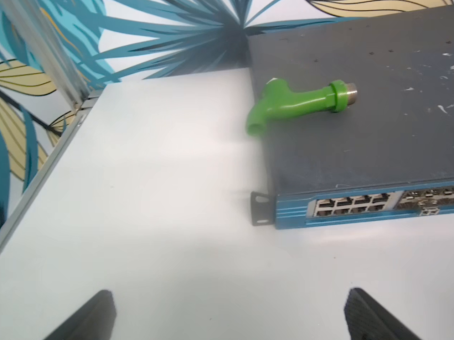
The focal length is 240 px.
Prompt: How far away from the fingertips is the green tap fitting?
Response: About 175 mm

